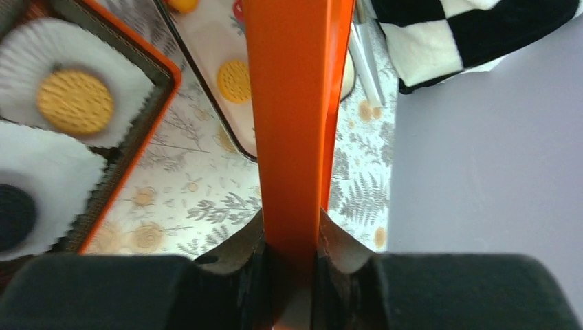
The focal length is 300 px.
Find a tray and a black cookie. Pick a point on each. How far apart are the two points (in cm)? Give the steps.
Tray: pixel (124, 42), depth ~ 22.1 cm
Black cookie: pixel (17, 203), depth ~ 20.3 cm
Offset in the image plane ~ 13.4 cm
Depth offset = 22.1 - 20.3 = 1.8 cm
Straight-line distance = sqrt(offset in the image plane**2 + depth offset**2) = sqrt(13.4**2 + 1.8**2) = 13.5 cm
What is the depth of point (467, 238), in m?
0.55
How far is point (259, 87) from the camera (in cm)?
6.5
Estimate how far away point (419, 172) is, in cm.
63.6
